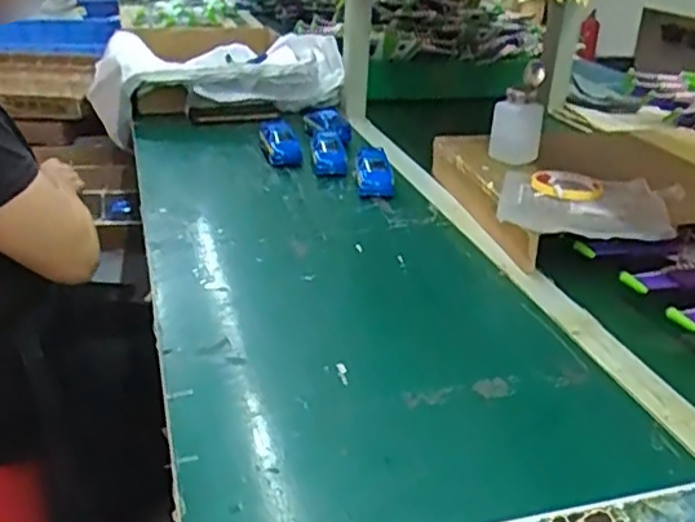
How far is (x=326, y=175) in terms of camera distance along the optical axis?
1.12m

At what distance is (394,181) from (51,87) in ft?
4.60

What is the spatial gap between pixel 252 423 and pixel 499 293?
1.088 ft

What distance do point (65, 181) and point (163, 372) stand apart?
1.887ft

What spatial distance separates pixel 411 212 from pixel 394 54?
55.0cm

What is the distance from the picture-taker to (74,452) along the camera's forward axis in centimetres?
105.5

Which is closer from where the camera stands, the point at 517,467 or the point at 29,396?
the point at 517,467

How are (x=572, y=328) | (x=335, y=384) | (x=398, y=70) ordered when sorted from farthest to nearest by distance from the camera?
(x=398, y=70) > (x=572, y=328) > (x=335, y=384)

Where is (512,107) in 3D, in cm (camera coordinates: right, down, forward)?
(21.0, -19.5, 94.4)

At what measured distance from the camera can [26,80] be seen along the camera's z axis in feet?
6.83

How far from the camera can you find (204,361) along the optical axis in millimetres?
695

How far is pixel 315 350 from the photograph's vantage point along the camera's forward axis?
706mm

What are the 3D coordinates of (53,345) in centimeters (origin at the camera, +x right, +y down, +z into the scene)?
(-37.4, 10.8, 94.2)

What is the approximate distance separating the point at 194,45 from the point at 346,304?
145.3cm

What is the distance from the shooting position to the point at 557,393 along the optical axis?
2.153 feet

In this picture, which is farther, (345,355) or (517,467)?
(345,355)

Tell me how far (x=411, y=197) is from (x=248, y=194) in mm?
246

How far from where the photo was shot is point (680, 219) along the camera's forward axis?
908 millimetres

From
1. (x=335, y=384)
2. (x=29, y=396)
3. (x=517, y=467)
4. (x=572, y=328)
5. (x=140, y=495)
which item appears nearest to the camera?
(x=517, y=467)

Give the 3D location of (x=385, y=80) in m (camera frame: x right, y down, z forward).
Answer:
(0.076, -0.360, 1.482)

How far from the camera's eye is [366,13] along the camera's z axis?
4.058 ft

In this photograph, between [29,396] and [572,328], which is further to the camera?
[29,396]

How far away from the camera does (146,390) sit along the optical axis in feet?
3.43
